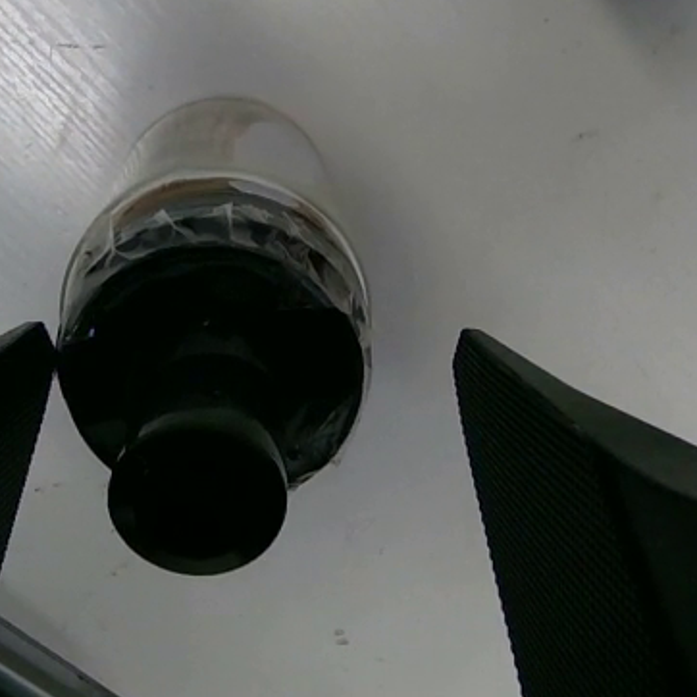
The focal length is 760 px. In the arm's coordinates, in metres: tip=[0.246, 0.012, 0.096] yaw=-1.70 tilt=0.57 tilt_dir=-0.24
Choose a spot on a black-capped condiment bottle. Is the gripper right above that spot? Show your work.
Black-capped condiment bottle: pixel (214, 361)
Where the gripper would land: (248, 338)
Error right in the picture ≈ -0.007 m
Error up in the picture ≈ 0.012 m, after correcting for the viewing angle (in raw pixels, the point is below the landing spot)
Picture right, in the arm's axes = (cos(yaw), sin(yaw)) = (cos(-1.70), sin(-1.70)) = (-0.129, -0.992)
Picture up, in the arm's axes = (-sin(yaw), cos(yaw)) = (0.992, -0.129)
Move = error right * picture right + error up * picture up = -0.007 * (-0.129, -0.992) + 0.012 * (0.992, -0.129) = (0.013, 0.005) m
New position = tip + move = (0.246, 0.012) + (0.013, 0.005) = (0.259, 0.017) m
Length of the move = sqrt(0.013^2 + 0.005^2) = 0.014 m
Lined up (within 0.02 m)? 0.014 < 0.02, so yes
